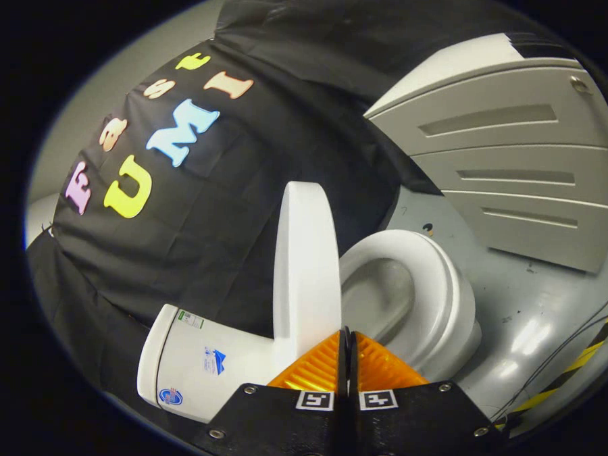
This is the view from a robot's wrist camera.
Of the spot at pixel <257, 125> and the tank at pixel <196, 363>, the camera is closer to the tank at pixel <196, 363>.
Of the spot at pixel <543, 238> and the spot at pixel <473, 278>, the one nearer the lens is the spot at pixel <543, 238>.
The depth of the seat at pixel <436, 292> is 21.0 cm.
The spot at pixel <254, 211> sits 98.1 cm from the camera.
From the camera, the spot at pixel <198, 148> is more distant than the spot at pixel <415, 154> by 57.8 cm.
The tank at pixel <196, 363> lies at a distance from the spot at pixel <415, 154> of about 60.4 cm.
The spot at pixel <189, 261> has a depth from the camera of 93.0 cm.
